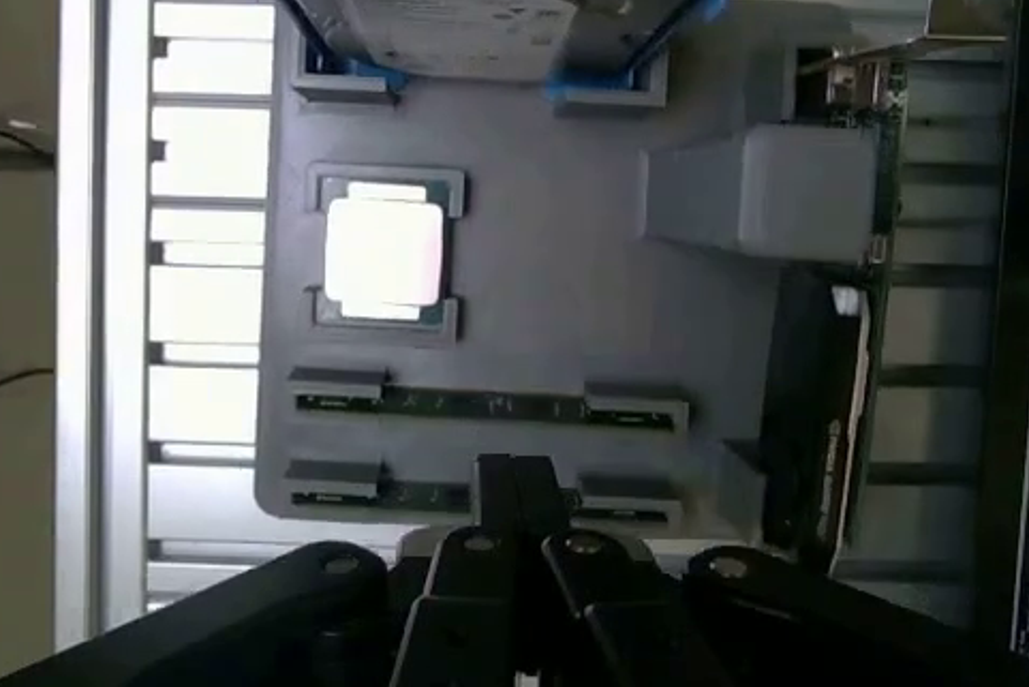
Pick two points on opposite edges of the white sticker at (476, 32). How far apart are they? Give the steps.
Actual size ≈ 6.1 cm
Opposite edges: (351, 23), (566, 39)
Apparent size = sqrt((566 - 351)^2 + (39 - 23)^2) = 216 px
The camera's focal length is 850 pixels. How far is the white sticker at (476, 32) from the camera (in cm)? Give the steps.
Depth = focal length * actual size / apparent size = 850 * 6.1 / 216 = 24.0 cm
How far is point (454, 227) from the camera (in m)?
0.319
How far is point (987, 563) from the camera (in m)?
0.313
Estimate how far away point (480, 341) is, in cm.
32.0
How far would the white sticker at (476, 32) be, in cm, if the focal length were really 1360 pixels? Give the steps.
Depth = focal length * actual size / apparent size = 1360 * 6.1 / 216 = 38.4 cm
